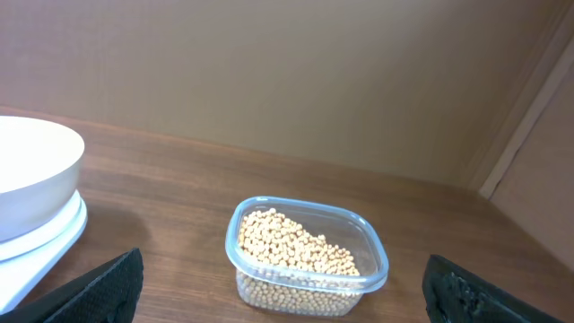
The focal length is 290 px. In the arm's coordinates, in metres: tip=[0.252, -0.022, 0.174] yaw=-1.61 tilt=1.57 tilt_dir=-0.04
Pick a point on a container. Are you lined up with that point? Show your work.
Container: pixel (283, 290)
Going straight down, the gripper lands: below the picture
Offset right in the picture ≈ 0.028 m
Offset up in the picture ≈ 0.118 m
Picture right, in the arm's axes = (cos(yaw), sin(yaw)) = (cos(-1.61), sin(-1.61)) = (-0.039, -0.999)
Picture up, in the arm's axes = (-sin(yaw), cos(yaw)) = (0.999, -0.039)
Move = offset right · picture right + offset up · picture up = 0.028 · (-0.039, -0.999) + 0.118 · (0.999, -0.039) = (0.117, -0.033) m
Target = tip + move = (0.252, -0.022) + (0.117, -0.033) = (0.369, -0.055) m
Distance to move = √(0.117² + (-0.033)²) = 0.122 m
Lined up (within 0.02 m)? 0.122 ≥ 0.02, so no
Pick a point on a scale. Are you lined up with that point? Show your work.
Scale: pixel (32, 251)
Going straight down, the gripper lands: below the picture
Offset right in the picture ≈ -0.204 m
Offset up in the picture ≈ 0.133 m
Picture right, in the arm's axes = (cos(yaw), sin(yaw)) = (cos(-1.61), sin(-1.61)) = (-0.039, -0.999)
Picture up, in the arm's axes = (-sin(yaw), cos(yaw)) = (0.999, -0.039)
Move = offset right · picture right + offset up · picture up = -0.204 · (-0.039, -0.999) + 0.133 · (0.999, -0.039) = (0.141, 0.199) m
Target = tip + move = (0.252, -0.022) + (0.141, 0.199) = (0.393, 0.177) m
Distance to move = √(0.141² + 0.199²) = 0.244 m
Lined up (within 0.02 m)? 0.244 ≥ 0.02, so no
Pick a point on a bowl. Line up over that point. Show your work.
Bowl: pixel (40, 144)
Going straight down, the gripper lands: below the picture
Offset right in the picture ≈ -0.266 m
Offset up in the picture ≈ 0.235 m
Picture right, in the arm's axes = (cos(yaw), sin(yaw)) = (cos(-1.61), sin(-1.61)) = (-0.039, -0.999)
Picture up, in the arm's axes = (-sin(yaw), cos(yaw)) = (0.999, -0.039)
Move = offset right · picture right + offset up · picture up = -0.266 · (-0.039, -0.999) + 0.235 · (0.999, -0.039) = (0.245, 0.257) m
Target = tip + move = (0.252, -0.022) + (0.245, 0.257) = (0.497, 0.235) m
Distance to move = √(0.245² + 0.257²) = 0.355 m
Lined up to begin with (within 0.02 m)? 0.355 ≥ 0.02, so no
